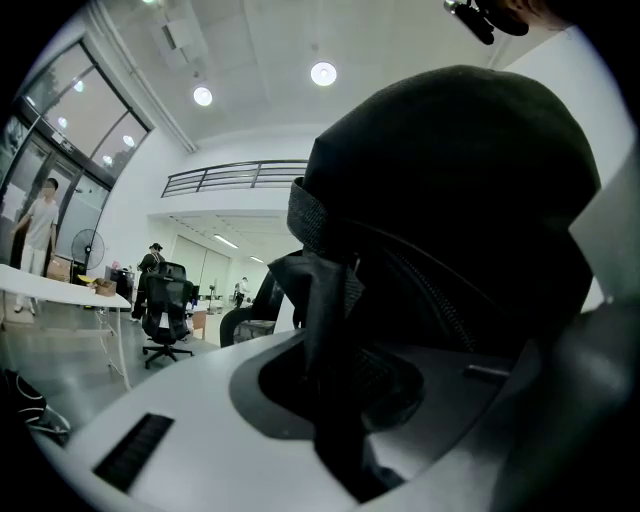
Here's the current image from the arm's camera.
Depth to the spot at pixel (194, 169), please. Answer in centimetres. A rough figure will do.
274 cm.
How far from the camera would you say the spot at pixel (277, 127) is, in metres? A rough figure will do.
3.07 m.
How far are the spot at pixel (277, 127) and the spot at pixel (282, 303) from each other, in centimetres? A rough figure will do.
450 cm.
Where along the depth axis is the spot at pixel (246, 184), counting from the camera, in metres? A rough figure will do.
2.74 m.
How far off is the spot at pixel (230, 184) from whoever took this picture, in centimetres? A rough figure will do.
272 cm.
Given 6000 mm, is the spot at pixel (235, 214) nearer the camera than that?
Yes.
